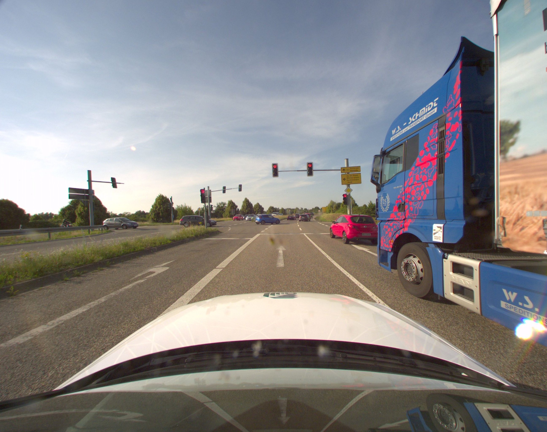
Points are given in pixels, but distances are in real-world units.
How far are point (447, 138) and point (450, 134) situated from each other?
7 centimetres

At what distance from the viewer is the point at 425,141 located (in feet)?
11.3

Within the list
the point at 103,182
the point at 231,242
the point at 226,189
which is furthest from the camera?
the point at 226,189

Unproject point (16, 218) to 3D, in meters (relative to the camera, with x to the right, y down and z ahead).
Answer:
(-56.87, 0.87, 44.65)

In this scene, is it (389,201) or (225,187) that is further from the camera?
(225,187)

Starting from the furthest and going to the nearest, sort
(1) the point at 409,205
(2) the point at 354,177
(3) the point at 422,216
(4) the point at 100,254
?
(2) the point at 354,177, (4) the point at 100,254, (1) the point at 409,205, (3) the point at 422,216

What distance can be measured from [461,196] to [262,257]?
578 cm

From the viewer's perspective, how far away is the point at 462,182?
2.98 metres

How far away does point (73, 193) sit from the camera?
77.0 feet

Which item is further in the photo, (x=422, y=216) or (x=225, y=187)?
(x=225, y=187)

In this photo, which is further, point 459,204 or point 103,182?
point 103,182

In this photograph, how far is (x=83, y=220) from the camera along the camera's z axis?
46.4m

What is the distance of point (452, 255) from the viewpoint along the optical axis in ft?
9.42

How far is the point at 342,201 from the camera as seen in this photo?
58495 millimetres

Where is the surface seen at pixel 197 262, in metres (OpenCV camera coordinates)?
(-2.57, 1.52, 6.56)

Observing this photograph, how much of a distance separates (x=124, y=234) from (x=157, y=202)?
38.5 metres

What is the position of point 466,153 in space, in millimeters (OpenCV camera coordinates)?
(2723, -866, 2950)

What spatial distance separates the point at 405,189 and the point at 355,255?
414 centimetres

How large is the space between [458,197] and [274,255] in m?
5.64

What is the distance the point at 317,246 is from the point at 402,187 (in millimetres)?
5800

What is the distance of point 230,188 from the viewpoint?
41592 millimetres

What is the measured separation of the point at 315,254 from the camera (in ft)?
25.3

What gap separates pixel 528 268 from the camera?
86.2 inches
